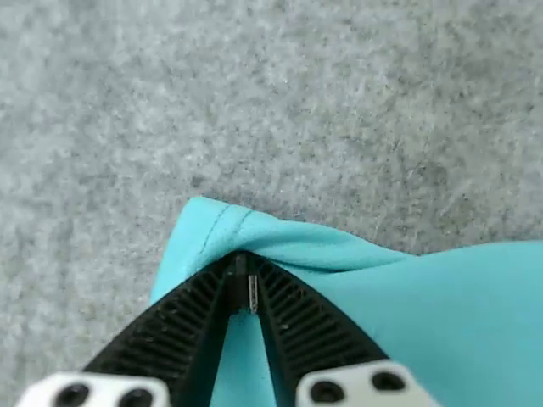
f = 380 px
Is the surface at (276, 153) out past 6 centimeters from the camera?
Yes
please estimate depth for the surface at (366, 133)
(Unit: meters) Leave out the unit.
0.129
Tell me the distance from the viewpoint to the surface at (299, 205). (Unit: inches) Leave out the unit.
5.1
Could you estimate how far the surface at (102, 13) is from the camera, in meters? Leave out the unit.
0.128
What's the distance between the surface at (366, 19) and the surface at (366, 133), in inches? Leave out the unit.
1.5
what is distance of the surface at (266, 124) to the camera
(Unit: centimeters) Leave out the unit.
12.9
